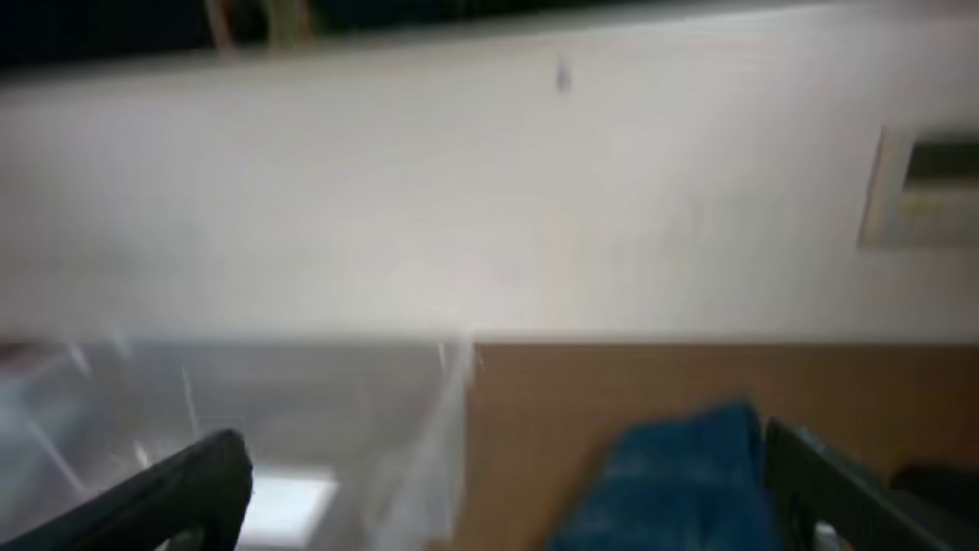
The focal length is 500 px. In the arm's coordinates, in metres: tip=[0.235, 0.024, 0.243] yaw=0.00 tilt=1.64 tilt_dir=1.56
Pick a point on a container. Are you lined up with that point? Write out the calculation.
Container: pixel (344, 410)
Spot straight below the gripper: below the picture
Error right in the picture ≈ -0.147 m
Error up in the picture ≈ 0.306 m
Picture right, in the arm's axes = (cos(yaw), sin(yaw)) = (cos(0.00), sin(0.00)) = (1.000, 0.000)
Picture up, in the arm's axes = (-sin(yaw), cos(yaw)) = (0.000, 1.000)
Move = error right × picture right + error up × picture up = -0.147 × (1.000, 0.000) + 0.306 × (0.000, 1.000) = (-0.147, 0.306) m
Goal = tip + move = (0.235, 0.024) + (-0.147, 0.306) = (0.088, 0.330) m
Length of the move = √((-0.147)² + 0.306²) = 0.339 m
Lined up (within 0.02 m)? 0.339 ≥ 0.02, so no
